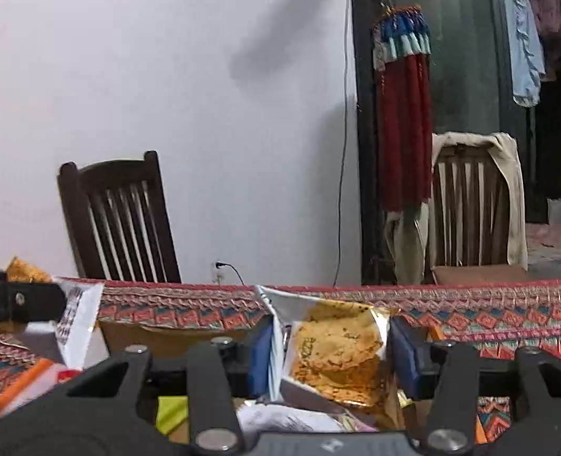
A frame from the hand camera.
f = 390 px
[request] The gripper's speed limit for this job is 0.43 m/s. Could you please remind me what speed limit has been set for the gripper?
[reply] The gripper's speed limit is set to 0.43 m/s.
[request] Who's farther from the camera here, the spot at (x=390, y=145) or the silver-edged cracker packet at (x=332, y=352)?
[reply] The spot at (x=390, y=145)
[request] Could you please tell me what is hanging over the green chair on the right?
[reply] The chair on the right is actually brown, and a pale, cream-coloured cloth is draped over it.
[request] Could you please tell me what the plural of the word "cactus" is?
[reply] Cacti or cactuses
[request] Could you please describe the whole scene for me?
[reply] A dark gripper is in the foreground, with several snack packets around it and a red patterned cloth behind. Further back are two wooden chairs and a plain pale wall. On the right, a dark red cloth hangs by a doorway, with some clothes hanging beyond it.
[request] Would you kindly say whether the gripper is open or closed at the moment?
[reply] The gripper's jaws are closed around a packet, though held apart by its width.
